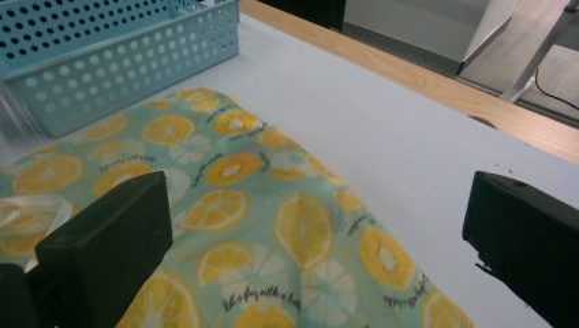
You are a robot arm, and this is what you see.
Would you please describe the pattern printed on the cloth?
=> The cloth has yellow and orange fruit slices, pale slices and dark cursive writing on a green background.
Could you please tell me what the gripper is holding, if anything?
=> The gripper isn't holding anything between its jaws.
What is the distance between the camera and pixel (242, 209)? [cm] Digits only.
=> 21.9
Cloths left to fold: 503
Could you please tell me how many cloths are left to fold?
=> 503 cloths
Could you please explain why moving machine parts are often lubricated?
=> Lubrication reduces friction and wear between parts that rub together.
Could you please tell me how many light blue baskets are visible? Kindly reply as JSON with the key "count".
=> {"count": 1}
please estimate depth for the cloth at pixel (239, 198)
[cm] Digits only.
=> 22.7
